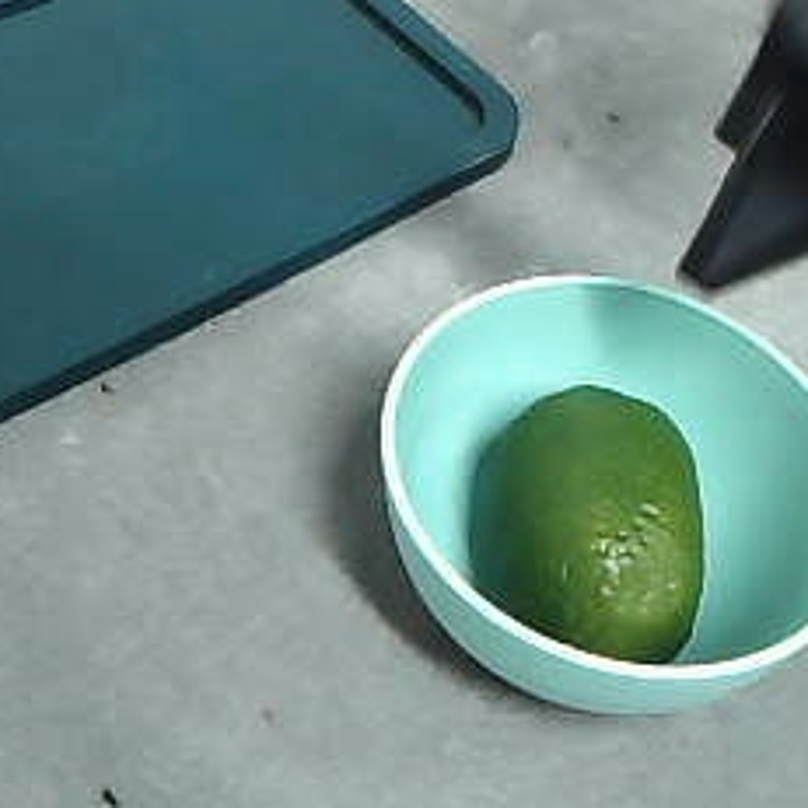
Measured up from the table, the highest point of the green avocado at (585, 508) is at forty-seven millimetres.
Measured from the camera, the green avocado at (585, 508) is three hundred eighty-eight millimetres away.
